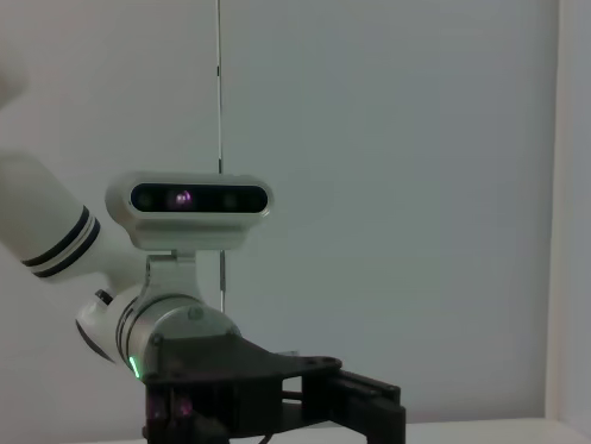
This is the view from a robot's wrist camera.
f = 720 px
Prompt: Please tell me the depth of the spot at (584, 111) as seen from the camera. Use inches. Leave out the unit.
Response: 29.3

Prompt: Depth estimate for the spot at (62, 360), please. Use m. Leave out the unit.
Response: 0.769

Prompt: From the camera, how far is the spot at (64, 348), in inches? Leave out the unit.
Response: 30.2

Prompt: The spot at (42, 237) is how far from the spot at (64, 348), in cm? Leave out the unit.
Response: 36.8

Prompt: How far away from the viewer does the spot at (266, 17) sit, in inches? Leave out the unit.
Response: 29.4

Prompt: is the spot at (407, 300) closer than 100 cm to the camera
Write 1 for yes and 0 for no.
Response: 1

